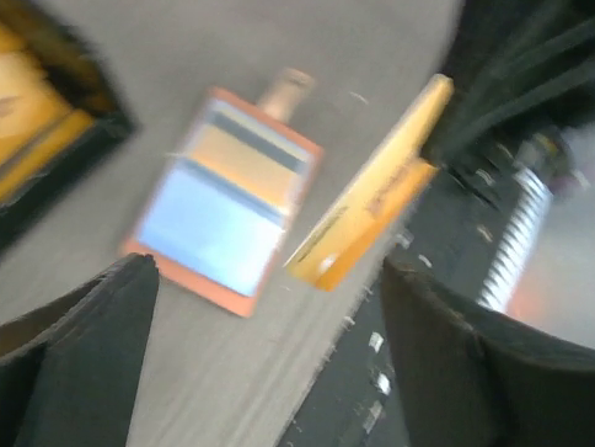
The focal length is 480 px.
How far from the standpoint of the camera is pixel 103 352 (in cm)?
10.5

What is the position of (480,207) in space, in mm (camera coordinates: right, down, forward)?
(179, -16, 480)

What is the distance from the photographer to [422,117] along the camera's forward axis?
17.4cm

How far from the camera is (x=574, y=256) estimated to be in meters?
0.52

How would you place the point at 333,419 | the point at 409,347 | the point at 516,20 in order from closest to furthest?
the point at 409,347 → the point at 516,20 → the point at 333,419

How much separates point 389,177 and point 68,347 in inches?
4.96

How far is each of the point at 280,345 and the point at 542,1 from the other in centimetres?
29.1

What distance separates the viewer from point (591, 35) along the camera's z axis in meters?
0.17

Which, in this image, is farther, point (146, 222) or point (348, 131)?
point (348, 131)

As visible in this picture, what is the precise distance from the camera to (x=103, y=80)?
29.1cm

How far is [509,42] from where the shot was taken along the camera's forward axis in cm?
15.7

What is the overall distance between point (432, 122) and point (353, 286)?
24.9cm

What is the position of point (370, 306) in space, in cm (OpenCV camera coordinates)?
(6.1, 6.9, 41.1)

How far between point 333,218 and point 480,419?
95 mm

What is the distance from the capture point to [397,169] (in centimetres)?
18.0

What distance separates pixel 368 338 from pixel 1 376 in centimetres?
36.1

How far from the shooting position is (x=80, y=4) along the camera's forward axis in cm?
36.5

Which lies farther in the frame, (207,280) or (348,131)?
(348,131)

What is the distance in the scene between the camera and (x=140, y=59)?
14.76 inches

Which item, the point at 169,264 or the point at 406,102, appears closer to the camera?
the point at 169,264

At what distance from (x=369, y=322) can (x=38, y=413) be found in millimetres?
350

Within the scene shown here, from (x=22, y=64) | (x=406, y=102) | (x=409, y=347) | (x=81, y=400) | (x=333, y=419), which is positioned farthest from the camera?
(x=406, y=102)

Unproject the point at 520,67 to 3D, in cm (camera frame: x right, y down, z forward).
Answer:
(7.8, -5.5, 17.0)
